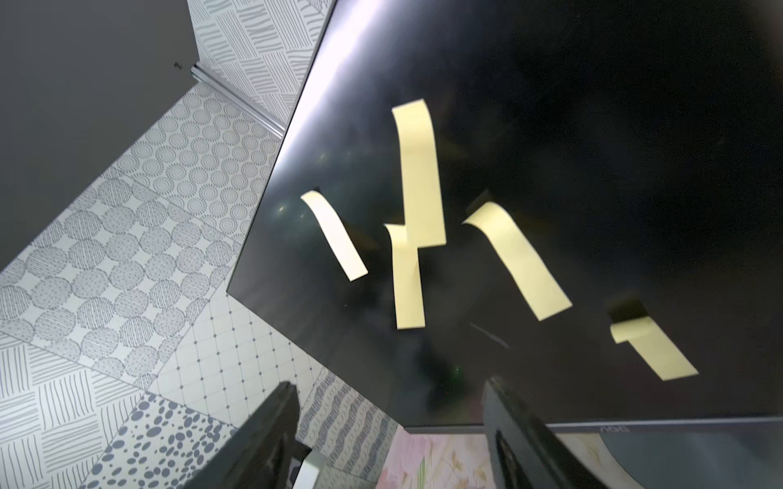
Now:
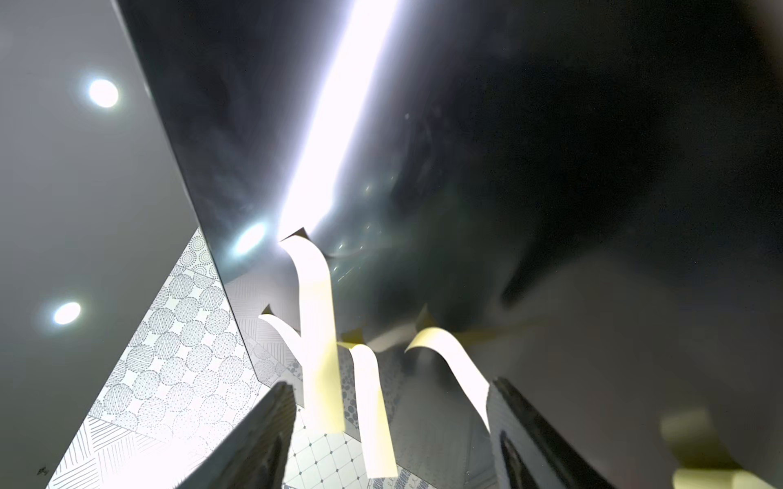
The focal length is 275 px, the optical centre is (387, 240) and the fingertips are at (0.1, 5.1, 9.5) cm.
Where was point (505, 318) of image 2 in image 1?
[556, 214]
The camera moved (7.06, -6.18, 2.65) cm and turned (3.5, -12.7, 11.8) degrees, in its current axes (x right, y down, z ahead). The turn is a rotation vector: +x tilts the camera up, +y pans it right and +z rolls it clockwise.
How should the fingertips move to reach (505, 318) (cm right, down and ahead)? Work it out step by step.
Same point in image 1: (556, 214)
Lens distortion: small
Without the rotation = (556, 214) rotated by (-3.5, 12.7, -11.8) degrees = (643, 181)
Shift in x = 643 - 505 = 138 px
Pixels from centre = 643 - 387 = 256 px
Depth = (focal length * move right - pixels from centre * move ahead) / shift = (275 * 7.06 - 256 * 2.65) / 138 = (1941.5 - 678.4) / 138 = 1263.1 / 138 = 9.2 cm
Right of the camera: about 3.9 cm
Down from the camera: about 2.4 cm
From the fingertips = (right, down, depth) - fingertips = (3.9, 2.4, 9.2) - (0.1, 5.1, 9.5) = (3.8, -2.7, -0.3) cm
Between the fingers? no
